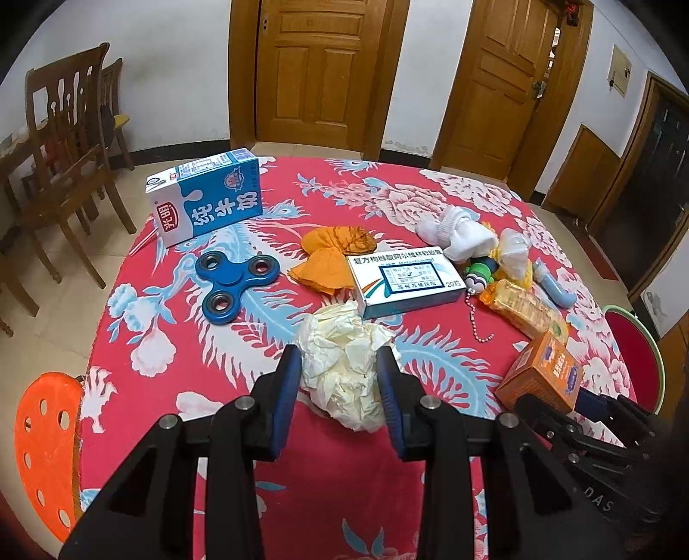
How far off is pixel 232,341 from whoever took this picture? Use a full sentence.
The camera's distance to pixel 232,341 comes out to 0.5 ft.

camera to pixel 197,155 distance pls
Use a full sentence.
The picture puts pixel 197,155 at a depth of 4.9 ft.

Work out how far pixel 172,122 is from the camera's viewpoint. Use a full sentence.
Measured from the camera, pixel 172,122 is 4.1 ft away.

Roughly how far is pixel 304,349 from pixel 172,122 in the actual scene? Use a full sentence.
The estimated distance from pixel 172,122 to pixel 304,349 is 6.4 ft.

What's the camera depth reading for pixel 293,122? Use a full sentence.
From where the picture was taken, pixel 293,122 is about 5.2 ft away.

